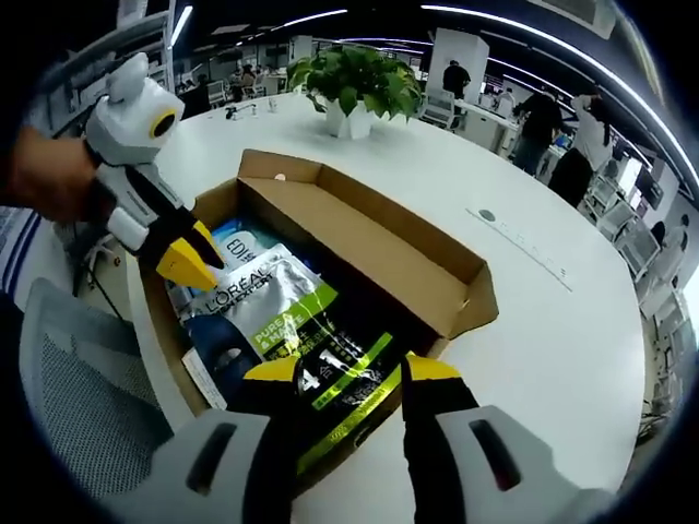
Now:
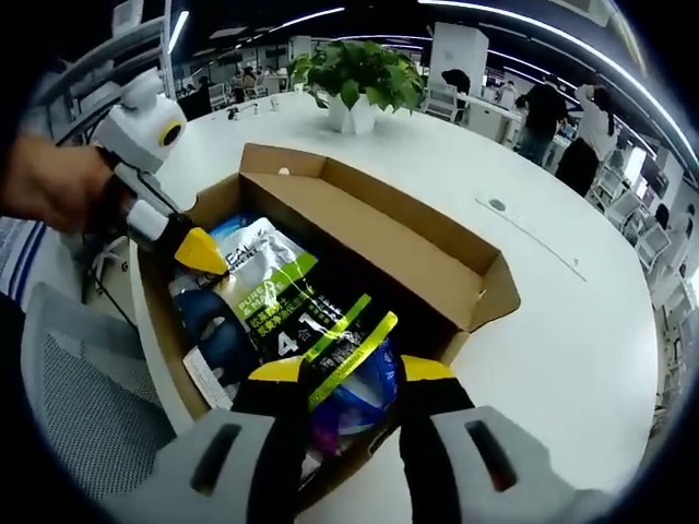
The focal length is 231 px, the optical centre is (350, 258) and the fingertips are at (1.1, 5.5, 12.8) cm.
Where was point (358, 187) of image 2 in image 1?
[352, 195]
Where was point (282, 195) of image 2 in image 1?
[278, 202]
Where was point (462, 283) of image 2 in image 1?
[447, 292]
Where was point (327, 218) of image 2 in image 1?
[320, 226]
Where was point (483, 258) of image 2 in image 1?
[469, 268]
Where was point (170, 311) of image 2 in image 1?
[169, 313]
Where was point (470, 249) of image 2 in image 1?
[457, 259]
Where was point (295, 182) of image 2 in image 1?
[291, 189]
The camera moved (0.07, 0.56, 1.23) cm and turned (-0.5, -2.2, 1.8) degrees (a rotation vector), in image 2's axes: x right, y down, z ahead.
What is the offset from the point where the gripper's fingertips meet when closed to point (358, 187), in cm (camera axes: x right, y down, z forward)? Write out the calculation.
In image 1: (352, 195)
Lens distortion: small
Without the rotation = (352, 195) rotated by (0.5, 2.2, -1.8) degrees = (359, 193)
Shift in y = 193 − 187 = 6 px, too small to triangulate
Depth by eye ≈ 33.0 cm
Right of the camera ≈ 1.3 cm
Down from the camera ≈ -10.5 cm
Offset = (right, down, depth) − fingertips = (1.3, -10.5, 33.0) − (1.1, 5.5, 12.8) = (0.2, -16.0, 20.2) cm
Between the fingers? no
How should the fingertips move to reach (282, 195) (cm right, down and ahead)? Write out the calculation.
In image 1: (278, 202)
Lens distortion: small
Without the rotation = (278, 202) rotated by (0.5, 2.2, -1.8) degrees = (286, 203)
Shift in y = 203 − 195 = 8 px, too small to triangulate
Depth by eye ≈ 22.3 cm
Right of the camera ≈ -7.0 cm
Down from the camera ≈ -6.4 cm
Offset = (right, down, depth) − fingertips = (-7.0, -6.4, 22.3) − (1.1, 5.5, 12.8) = (-8.1, -11.9, 9.5) cm
Between the fingers? no
